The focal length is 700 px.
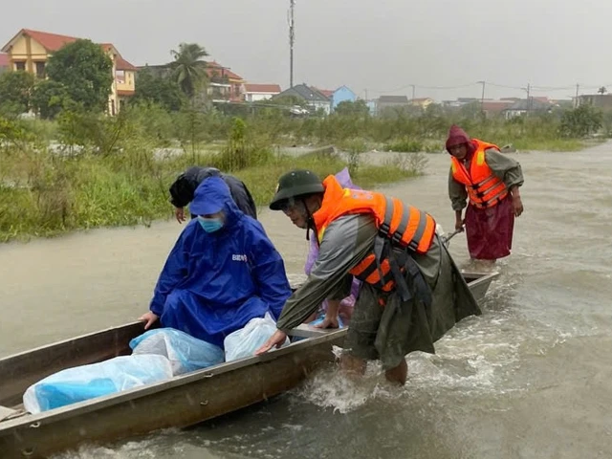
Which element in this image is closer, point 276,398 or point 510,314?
point 276,398

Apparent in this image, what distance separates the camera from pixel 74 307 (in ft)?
20.6

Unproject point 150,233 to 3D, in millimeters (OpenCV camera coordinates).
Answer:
(-1977, 55, 8949)

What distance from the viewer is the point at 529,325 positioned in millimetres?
5632

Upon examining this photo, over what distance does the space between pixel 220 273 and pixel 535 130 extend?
2845 centimetres

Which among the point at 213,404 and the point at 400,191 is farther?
the point at 400,191

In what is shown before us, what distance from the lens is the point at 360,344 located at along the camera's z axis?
3647 mm

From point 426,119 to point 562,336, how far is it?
76.4 feet

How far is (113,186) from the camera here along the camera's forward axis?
10522 mm

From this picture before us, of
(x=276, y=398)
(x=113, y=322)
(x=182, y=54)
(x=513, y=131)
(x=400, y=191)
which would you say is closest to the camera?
(x=276, y=398)

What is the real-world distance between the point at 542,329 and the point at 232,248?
289 centimetres

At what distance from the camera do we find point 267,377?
384 centimetres

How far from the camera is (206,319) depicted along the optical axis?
13.0 feet

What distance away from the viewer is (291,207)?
332 centimetres

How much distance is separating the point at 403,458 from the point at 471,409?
2.36 feet

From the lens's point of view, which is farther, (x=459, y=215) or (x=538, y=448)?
(x=459, y=215)

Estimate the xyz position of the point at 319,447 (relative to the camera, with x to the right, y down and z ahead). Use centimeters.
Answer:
(7, 114, 367)

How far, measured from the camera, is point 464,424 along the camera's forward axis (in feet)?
13.0

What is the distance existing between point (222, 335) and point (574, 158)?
20.2m

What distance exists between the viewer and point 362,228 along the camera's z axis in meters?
3.32

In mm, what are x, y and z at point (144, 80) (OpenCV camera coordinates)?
(-9186, -8481, 40103)

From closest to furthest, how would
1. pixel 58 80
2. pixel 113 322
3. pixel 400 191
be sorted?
pixel 113 322 → pixel 400 191 → pixel 58 80

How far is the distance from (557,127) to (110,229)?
1067 inches
